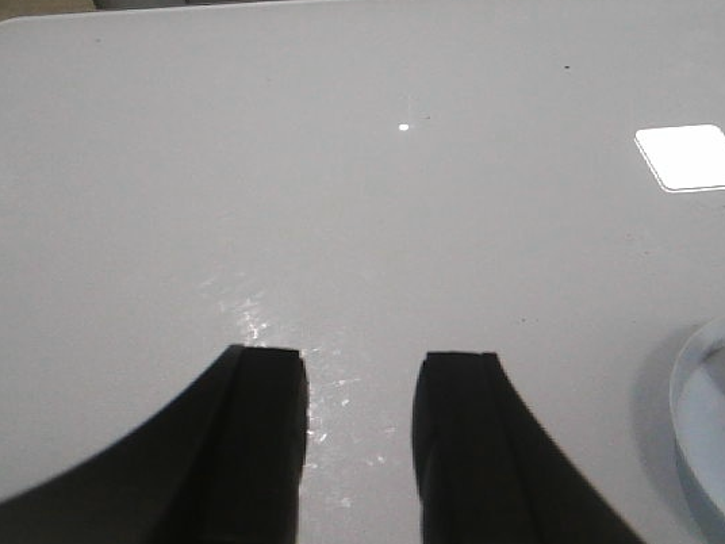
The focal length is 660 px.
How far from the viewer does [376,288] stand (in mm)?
482

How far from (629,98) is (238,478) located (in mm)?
638

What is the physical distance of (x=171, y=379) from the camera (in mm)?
436

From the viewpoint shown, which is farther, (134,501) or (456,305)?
(456,305)

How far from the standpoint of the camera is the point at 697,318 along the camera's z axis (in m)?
0.458

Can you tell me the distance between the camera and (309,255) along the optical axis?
0.507 metres

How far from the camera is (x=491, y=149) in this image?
58.5 centimetres

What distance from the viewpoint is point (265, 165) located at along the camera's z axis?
0.579 meters

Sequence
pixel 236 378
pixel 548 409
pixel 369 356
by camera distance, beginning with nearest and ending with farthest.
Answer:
pixel 236 378, pixel 548 409, pixel 369 356

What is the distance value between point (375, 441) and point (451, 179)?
0.812 feet

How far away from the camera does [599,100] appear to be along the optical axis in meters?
0.628

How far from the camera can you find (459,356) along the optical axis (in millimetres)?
117

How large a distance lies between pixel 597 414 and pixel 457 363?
1.091 ft

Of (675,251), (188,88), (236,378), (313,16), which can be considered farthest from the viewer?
(313,16)

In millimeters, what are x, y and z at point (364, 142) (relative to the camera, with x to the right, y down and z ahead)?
(2, -117, 596)

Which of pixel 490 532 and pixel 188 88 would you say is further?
pixel 188 88

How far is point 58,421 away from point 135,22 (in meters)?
0.509

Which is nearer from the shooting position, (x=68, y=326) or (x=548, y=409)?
(x=548, y=409)

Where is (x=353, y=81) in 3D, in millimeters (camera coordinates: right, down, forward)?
(-9, -192, 662)

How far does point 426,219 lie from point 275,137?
0.570 feet

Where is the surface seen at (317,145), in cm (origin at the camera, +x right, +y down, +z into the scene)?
(-4.1, -11.4, 59.5)

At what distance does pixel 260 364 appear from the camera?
4.41 inches

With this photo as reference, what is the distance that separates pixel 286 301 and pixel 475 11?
1.500ft
